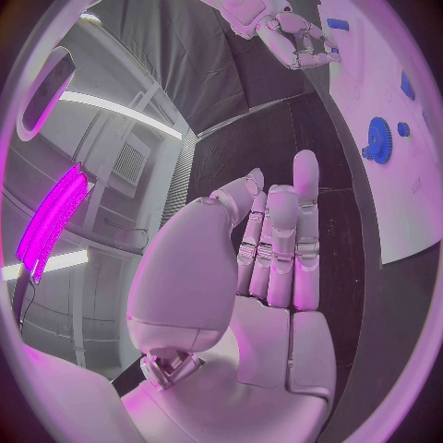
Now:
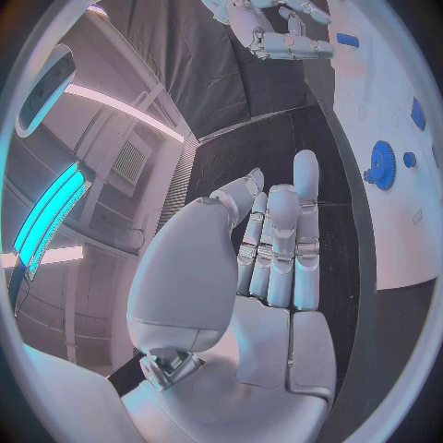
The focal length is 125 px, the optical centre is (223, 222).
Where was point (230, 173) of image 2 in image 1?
[230, 166]
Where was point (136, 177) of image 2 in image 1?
[136, 178]
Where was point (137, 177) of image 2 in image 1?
[137, 178]
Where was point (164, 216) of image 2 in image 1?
[167, 214]
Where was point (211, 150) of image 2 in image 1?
[211, 145]
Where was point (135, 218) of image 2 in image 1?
[137, 218]
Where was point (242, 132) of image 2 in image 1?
[240, 124]
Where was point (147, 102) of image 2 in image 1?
[143, 102]
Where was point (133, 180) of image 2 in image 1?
[134, 181]
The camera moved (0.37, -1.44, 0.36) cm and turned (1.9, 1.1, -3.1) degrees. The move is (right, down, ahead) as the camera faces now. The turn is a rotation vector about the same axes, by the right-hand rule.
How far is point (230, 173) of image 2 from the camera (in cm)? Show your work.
Same point in image 1: (230, 166)
Lens distortion: too large to triangulate
Estimated depth ≈ 101.7 cm
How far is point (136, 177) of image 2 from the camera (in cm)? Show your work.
Same point in image 1: (136, 178)
Lens distortion: too large to triangulate
Estimated depth ≈ 170.6 cm
